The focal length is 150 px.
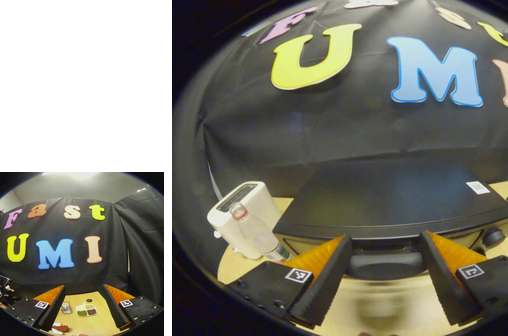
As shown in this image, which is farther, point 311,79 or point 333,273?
point 311,79

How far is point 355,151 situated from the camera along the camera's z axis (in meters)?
0.458

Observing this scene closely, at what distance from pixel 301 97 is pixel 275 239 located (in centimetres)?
44.2

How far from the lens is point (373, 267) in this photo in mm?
112

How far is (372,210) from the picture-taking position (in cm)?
17.9

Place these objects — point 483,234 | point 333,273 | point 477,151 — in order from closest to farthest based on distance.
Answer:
point 333,273 < point 483,234 < point 477,151

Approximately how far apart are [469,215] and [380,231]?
4.47 inches

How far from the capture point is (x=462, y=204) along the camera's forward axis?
0.461 feet

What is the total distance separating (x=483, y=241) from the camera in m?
0.110

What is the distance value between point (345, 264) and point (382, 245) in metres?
0.051

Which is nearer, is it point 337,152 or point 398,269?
point 398,269

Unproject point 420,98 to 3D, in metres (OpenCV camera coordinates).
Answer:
(0.228, -0.247, 0.357)

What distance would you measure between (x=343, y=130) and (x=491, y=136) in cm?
54.8

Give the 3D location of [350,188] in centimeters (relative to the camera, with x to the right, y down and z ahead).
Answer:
(1.6, 3.7, 24.4)

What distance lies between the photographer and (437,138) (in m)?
0.388

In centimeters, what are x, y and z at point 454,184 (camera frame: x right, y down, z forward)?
(17.8, 3.0, 18.3)

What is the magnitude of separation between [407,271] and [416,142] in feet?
1.346

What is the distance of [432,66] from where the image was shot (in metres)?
0.302

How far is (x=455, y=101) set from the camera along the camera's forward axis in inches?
12.93

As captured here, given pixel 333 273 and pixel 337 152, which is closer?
pixel 333 273

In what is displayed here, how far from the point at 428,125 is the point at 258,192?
0.562 meters

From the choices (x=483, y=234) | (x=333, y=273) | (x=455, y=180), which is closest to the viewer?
(x=333, y=273)

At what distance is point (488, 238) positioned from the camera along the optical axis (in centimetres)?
10.0
